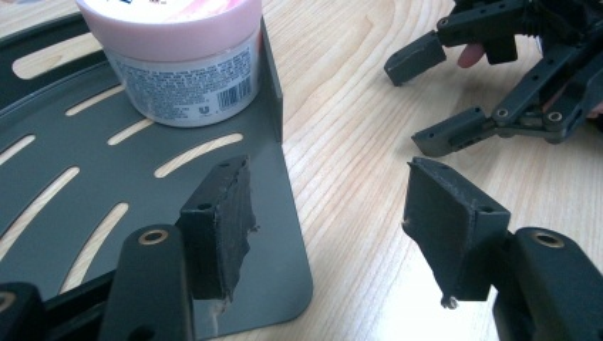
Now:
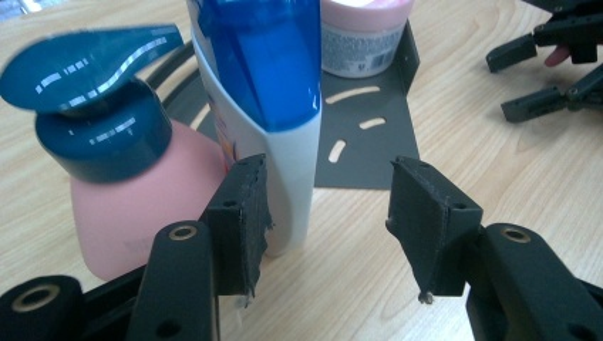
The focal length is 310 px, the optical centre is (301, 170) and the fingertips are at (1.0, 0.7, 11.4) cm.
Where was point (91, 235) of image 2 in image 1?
out of view
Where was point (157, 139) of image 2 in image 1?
out of view
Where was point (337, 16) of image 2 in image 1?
[135, 43]
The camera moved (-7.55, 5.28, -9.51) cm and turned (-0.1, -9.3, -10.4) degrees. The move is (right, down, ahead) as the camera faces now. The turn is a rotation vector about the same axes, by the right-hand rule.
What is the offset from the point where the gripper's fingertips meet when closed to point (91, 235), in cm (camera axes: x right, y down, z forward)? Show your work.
Same point in image 1: out of view, so can't triangulate
Depth ≈ 11.8 cm
Right of the camera = (x - centre x) × depth / focal length = (91 - 301) × 11.8 / 310 = -8.0 cm
Down from the camera = (y - centre y) × depth / focal length = (235 - 170) × 11.8 / 310 = 2.5 cm
From the fingertips = (right, down, depth) - fingertips = (-8.0, 2.5, 11.8) - (1.0, 0.7, 11.4) = (-9.0, 1.8, 0.4) cm
Is that point where the fingertips would close? no
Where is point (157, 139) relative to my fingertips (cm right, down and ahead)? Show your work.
Same point in image 1: out of view, so can't triangulate
Depth ≈ 10.7 cm
Right of the camera = (x - centre x) × depth / focal length = (157 - 301) × 10.7 / 310 = -5.0 cm
Down from the camera = (y - centre y) × depth / focal length = (139 - 170) × 10.7 / 310 = -1.1 cm
From the fingertips = (right, down, depth) - fingertips = (-5.0, -1.1, 10.7) - (1.0, 0.7, 11.4) = (-6.0, -1.8, -0.7) cm
Is that point where the fingertips would close? no
